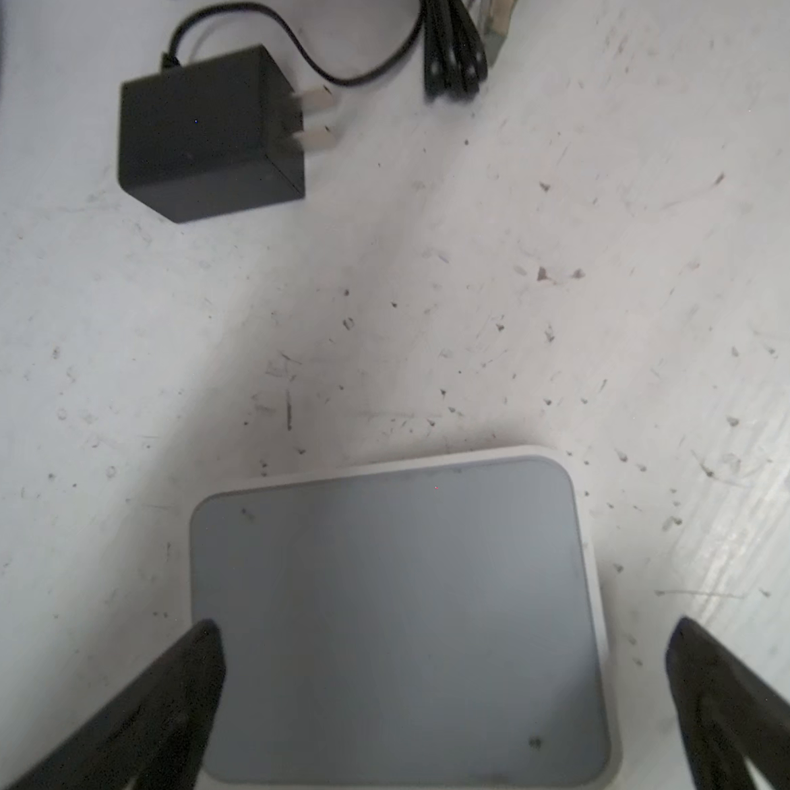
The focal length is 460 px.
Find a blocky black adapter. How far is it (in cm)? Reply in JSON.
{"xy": [211, 118], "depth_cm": 13.1}
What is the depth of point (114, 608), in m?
0.15
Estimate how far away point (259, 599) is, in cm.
11.4
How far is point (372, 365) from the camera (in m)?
0.14
